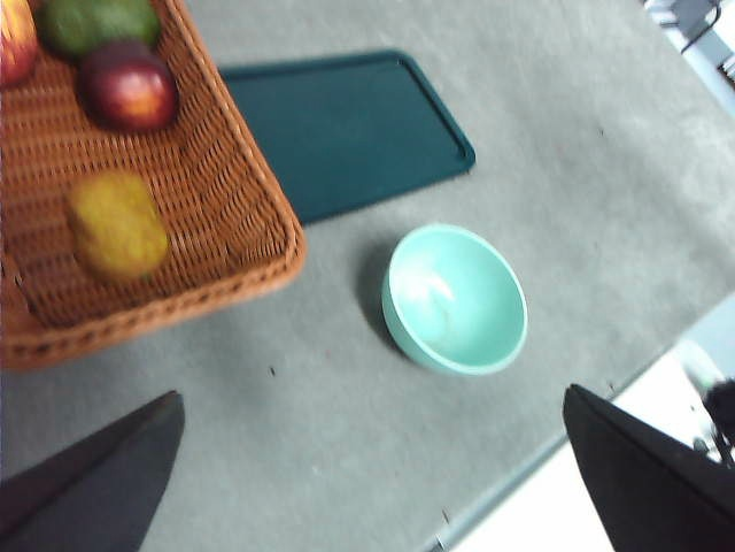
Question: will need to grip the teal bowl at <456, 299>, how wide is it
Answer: 12.0 centimeters

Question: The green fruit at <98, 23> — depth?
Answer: 36.5 centimeters

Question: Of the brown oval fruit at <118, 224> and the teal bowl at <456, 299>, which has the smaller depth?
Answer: the brown oval fruit

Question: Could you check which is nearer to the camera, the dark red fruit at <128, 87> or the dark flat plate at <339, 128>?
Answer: the dark red fruit

